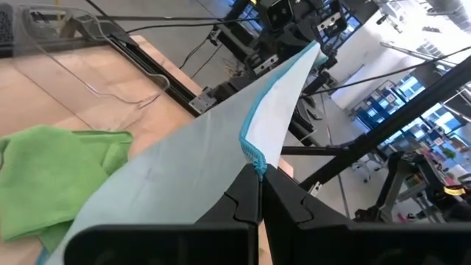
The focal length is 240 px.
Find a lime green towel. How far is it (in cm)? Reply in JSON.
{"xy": [59, 162], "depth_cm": 32.1}
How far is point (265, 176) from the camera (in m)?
0.091
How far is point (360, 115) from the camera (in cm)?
530.1
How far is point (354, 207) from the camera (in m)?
3.399
